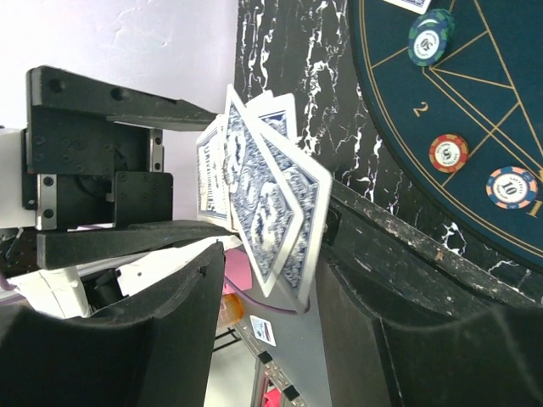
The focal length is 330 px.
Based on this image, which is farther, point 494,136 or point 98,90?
point 494,136

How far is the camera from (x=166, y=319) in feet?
0.230

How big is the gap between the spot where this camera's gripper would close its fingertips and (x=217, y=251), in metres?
0.026

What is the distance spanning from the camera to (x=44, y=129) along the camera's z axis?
192 millimetres

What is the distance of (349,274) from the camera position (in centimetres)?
10.5

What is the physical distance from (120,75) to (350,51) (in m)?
0.427

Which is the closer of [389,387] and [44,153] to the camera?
[389,387]

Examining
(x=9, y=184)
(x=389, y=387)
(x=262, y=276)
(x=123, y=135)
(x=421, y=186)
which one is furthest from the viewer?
(x=421, y=186)

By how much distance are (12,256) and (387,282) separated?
0.441 metres

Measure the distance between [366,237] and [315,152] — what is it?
0.520 feet

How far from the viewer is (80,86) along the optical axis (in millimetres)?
193

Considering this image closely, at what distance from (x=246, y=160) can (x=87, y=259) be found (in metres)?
0.124

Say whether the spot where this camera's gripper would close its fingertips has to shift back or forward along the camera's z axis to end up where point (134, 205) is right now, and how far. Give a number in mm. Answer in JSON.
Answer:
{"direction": "forward", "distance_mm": 88}

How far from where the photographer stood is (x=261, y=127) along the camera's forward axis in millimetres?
140

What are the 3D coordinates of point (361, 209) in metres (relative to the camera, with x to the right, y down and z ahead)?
(0.133, 0.003, 0.491)

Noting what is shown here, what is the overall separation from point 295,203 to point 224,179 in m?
0.083

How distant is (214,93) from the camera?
0.736 m

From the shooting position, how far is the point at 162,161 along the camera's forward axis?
0.867 ft

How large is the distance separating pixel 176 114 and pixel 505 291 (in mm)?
370

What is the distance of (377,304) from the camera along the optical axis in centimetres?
8.0

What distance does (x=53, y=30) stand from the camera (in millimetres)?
530

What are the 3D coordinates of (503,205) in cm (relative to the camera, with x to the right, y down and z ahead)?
(22.2, -0.1, 31.5)

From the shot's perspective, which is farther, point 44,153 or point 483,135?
point 483,135

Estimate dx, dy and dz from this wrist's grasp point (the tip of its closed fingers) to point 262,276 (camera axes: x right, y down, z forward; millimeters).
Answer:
(-3, 13, 8)

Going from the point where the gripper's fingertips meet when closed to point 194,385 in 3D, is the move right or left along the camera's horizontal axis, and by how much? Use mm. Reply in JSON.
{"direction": "left", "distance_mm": 20}

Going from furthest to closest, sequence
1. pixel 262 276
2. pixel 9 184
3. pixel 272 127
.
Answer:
1. pixel 9 184
2. pixel 262 276
3. pixel 272 127

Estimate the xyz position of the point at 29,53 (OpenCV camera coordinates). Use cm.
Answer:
(-38.9, -24.5, 52.7)
